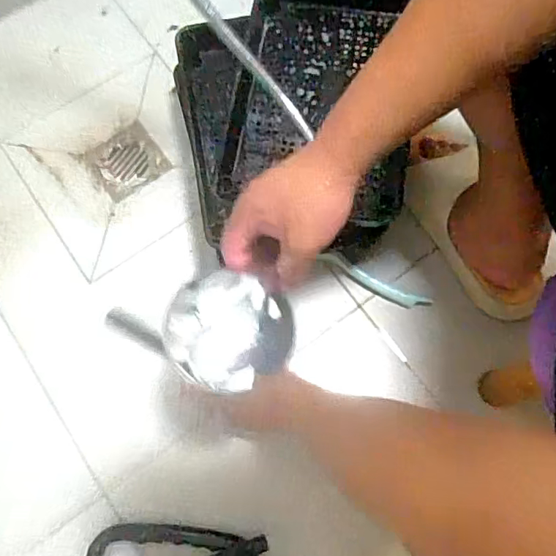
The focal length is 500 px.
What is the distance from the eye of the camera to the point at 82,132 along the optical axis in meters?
0.762

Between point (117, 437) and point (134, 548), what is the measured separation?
12.8cm

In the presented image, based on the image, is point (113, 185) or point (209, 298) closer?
point (209, 298)

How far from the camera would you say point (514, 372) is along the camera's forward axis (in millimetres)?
635

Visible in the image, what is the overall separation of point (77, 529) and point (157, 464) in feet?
0.372

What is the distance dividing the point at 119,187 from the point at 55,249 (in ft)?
0.415

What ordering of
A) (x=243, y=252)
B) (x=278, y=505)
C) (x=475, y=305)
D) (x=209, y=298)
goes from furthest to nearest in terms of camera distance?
1. (x=475, y=305)
2. (x=278, y=505)
3. (x=209, y=298)
4. (x=243, y=252)

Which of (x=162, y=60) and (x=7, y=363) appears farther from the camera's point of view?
(x=162, y=60)

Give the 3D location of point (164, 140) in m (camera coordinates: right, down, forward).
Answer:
(-0.173, -0.211, 0.763)

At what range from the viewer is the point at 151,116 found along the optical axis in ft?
2.548

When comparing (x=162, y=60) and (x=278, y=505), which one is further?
(x=162, y=60)

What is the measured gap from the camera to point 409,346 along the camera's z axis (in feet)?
2.197

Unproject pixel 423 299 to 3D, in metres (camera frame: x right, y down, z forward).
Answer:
(0.197, 0.029, 0.676)

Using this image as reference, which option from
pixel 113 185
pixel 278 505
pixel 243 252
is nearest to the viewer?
pixel 243 252

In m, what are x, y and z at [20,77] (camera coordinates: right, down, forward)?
(-0.417, -0.324, 0.807)

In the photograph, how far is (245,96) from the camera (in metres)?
0.642

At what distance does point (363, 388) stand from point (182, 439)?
0.243 m

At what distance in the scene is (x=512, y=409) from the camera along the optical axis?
0.619 m

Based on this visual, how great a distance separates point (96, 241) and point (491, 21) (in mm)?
568

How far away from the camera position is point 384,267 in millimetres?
690

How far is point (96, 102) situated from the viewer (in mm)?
773

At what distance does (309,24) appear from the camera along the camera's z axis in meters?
0.658

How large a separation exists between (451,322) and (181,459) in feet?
1.282
